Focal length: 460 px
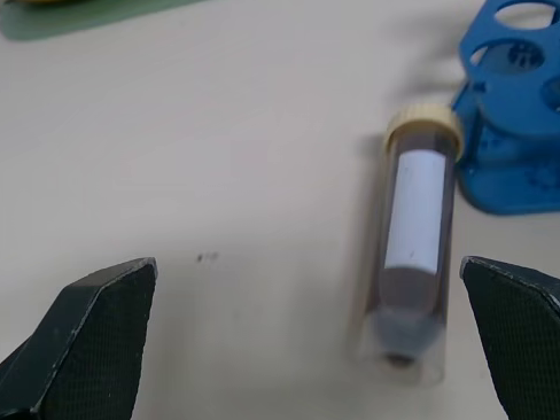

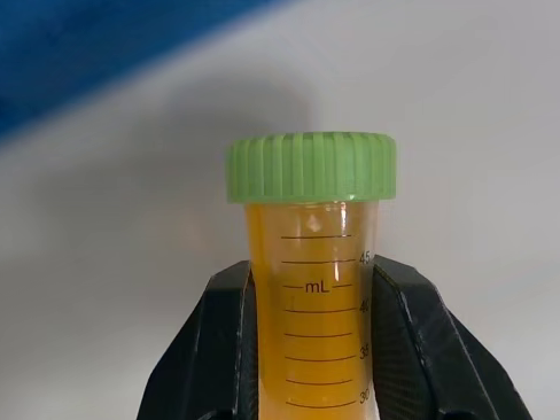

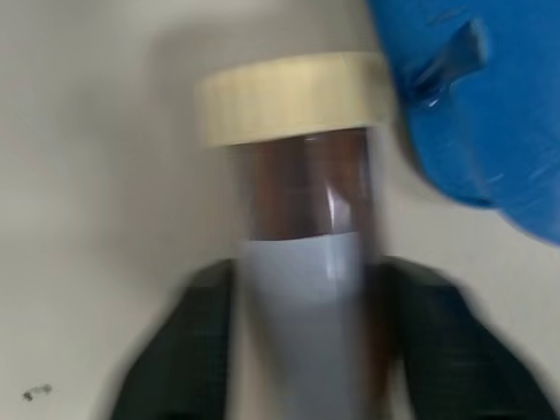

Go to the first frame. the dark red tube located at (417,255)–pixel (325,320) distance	4.3 cm
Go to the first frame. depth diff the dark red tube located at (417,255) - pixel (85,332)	9.4 cm
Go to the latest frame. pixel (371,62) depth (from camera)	8.3 cm
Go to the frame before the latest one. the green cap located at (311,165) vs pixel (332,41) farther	Pixel (332,41)
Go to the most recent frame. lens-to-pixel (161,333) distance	7.5 cm
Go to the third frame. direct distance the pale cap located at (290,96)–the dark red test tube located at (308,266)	3.0 cm
